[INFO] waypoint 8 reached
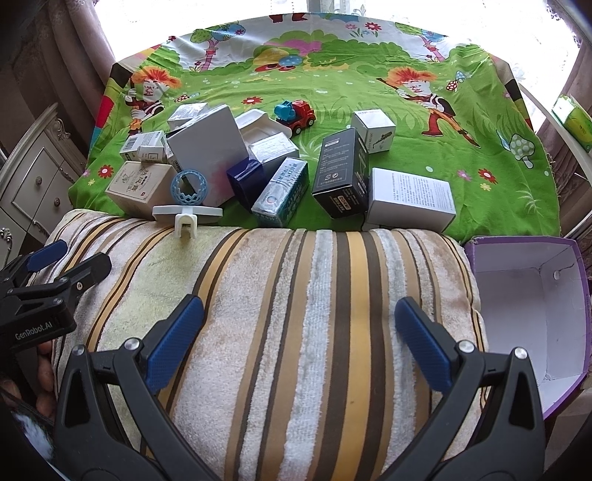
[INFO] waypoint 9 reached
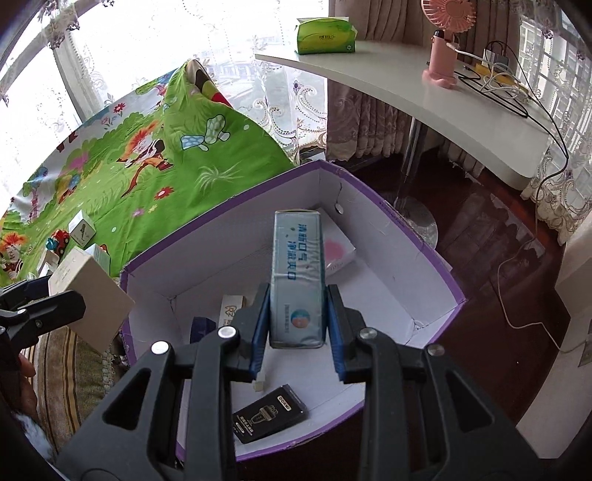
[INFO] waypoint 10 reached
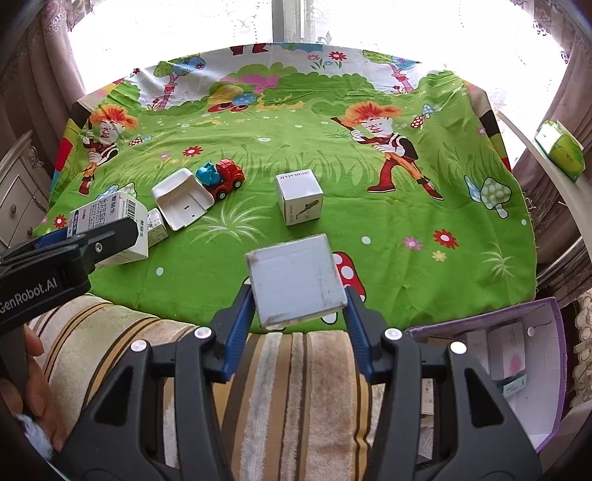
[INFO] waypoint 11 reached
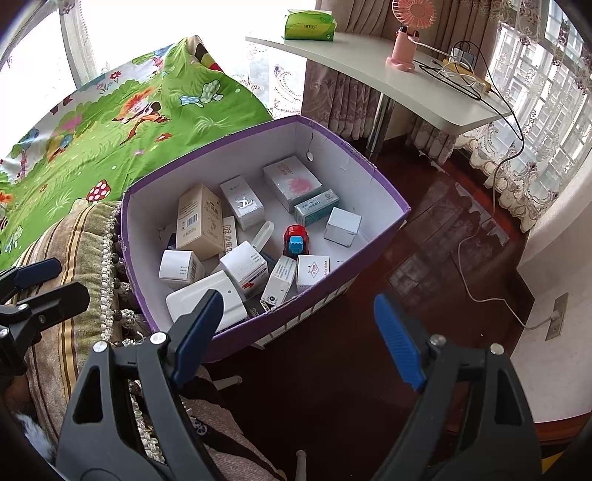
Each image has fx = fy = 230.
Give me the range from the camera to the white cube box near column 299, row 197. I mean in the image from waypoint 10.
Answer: 22.1cm
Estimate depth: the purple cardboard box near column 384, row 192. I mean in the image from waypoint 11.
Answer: 27.6cm
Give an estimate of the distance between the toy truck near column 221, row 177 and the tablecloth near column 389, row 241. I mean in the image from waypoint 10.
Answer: 21.3cm
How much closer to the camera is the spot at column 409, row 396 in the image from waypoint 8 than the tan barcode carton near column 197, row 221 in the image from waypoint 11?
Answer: 21.3cm
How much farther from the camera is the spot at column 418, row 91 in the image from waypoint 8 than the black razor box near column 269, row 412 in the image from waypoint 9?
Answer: 17.5cm
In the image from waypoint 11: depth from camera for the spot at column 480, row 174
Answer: 108.4cm
